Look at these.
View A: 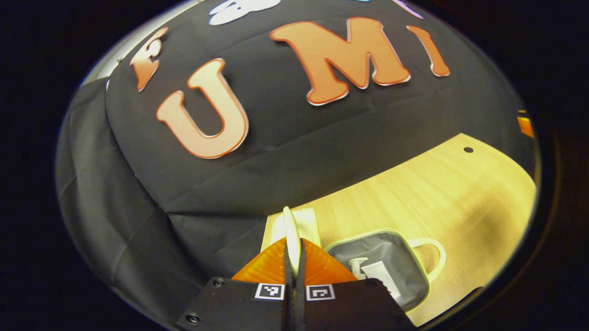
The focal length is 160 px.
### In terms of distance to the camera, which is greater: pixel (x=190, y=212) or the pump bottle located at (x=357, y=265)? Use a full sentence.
Comparing how far pixel (x=190, y=212) and the pump bottle located at (x=357, y=265) are from the camera, the farther is pixel (x=190, y=212).

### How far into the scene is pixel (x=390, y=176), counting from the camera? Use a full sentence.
In camera coordinates, pixel (x=390, y=176) has a depth of 54.4 centimetres.

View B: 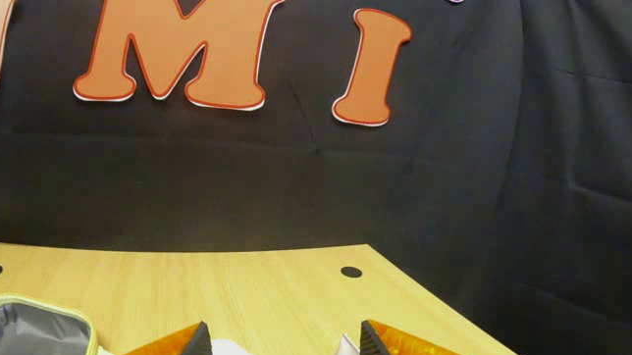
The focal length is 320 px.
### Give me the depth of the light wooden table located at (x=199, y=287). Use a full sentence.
The picture puts the light wooden table located at (x=199, y=287) at a depth of 56.7 centimetres.

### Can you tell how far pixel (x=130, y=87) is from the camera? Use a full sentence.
The z-distance from the camera to pixel (x=130, y=87) is 47.9 centimetres.

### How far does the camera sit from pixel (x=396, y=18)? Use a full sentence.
Pixel (x=396, y=18) sits 64.3 centimetres from the camera.

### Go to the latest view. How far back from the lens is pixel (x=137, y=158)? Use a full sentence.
In camera coordinates, pixel (x=137, y=158) has a depth of 54.6 centimetres.

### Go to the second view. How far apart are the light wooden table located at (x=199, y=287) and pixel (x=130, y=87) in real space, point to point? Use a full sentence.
distance from the light wooden table located at (x=199, y=287) to pixel (x=130, y=87) is roughly 46.3 centimetres

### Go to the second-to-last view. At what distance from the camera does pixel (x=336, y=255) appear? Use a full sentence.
Pixel (x=336, y=255) appears at a camera distance of 34.4 centimetres.

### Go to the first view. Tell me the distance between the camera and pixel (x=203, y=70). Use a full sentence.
The camera is separated from pixel (x=203, y=70) by 32.9 centimetres.

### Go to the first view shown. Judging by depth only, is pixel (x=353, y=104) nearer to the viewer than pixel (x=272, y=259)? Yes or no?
no

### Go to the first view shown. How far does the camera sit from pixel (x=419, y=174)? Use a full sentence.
The camera sees pixel (x=419, y=174) at a depth of 46.0 centimetres.

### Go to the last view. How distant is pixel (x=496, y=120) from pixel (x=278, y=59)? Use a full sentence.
The direct distance between pixel (x=278, y=59) and pixel (x=496, y=120) works out to 74.5 centimetres.

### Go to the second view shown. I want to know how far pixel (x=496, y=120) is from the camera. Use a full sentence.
In camera coordinates, pixel (x=496, y=120) has a depth of 90.6 centimetres.

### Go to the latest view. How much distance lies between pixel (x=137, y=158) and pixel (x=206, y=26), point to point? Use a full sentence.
The distance from pixel (x=137, y=158) to pixel (x=206, y=26) is 31.6 centimetres.

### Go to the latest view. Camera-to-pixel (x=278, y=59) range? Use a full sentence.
By my estimate, pixel (x=278, y=59) is 57.8 centimetres from the camera.

